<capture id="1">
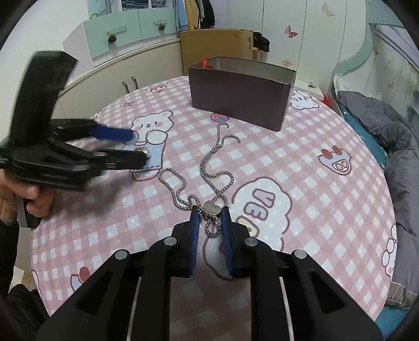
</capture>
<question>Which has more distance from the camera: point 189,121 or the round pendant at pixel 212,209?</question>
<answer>point 189,121</answer>
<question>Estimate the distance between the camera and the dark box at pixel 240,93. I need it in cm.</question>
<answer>~18.5 centimetres</answer>
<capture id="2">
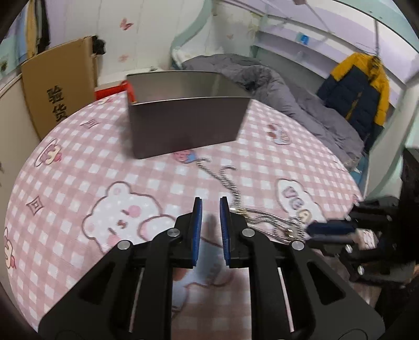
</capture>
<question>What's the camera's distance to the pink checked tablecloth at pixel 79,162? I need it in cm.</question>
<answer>~14.2 centimetres</answer>
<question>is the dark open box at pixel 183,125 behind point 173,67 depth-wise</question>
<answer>nope</answer>
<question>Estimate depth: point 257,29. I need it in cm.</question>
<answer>~156.9 centimetres</answer>
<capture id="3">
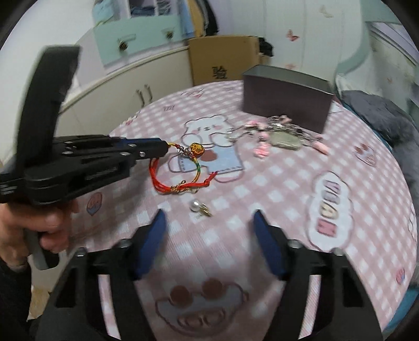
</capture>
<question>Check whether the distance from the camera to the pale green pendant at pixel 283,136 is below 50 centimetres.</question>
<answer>yep</answer>
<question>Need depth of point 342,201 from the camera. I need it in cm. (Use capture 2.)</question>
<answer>~18.6 centimetres</answer>
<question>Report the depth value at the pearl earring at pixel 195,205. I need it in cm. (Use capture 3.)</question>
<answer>~14.7 centimetres</answer>
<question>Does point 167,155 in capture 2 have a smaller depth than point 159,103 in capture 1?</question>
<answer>yep</answer>
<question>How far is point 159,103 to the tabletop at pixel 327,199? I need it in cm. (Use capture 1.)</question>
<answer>~29.1 centimetres</answer>
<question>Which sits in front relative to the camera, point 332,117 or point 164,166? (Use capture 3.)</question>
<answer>point 164,166</answer>
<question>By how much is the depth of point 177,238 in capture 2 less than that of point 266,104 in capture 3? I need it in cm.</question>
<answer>14.9 centimetres</answer>
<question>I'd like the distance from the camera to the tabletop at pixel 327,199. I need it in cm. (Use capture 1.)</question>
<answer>~12.9 centimetres</answer>
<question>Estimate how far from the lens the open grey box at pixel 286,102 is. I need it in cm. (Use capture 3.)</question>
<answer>~20.3 centimetres</answer>
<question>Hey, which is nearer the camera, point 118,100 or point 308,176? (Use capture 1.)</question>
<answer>point 308,176</answer>
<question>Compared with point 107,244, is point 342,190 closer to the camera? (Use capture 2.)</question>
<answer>nope</answer>
